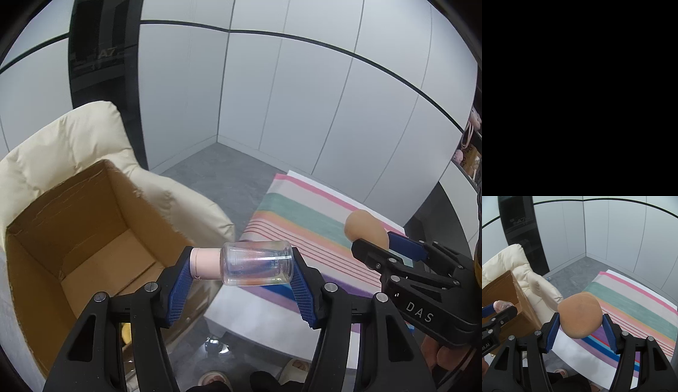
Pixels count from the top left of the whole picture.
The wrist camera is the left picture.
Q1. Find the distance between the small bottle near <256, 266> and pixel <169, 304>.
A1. 0.05 metres

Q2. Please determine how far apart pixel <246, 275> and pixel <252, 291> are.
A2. 0.27 metres

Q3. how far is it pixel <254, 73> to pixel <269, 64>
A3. 0.14 metres

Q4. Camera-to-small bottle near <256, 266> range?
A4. 0.10 metres

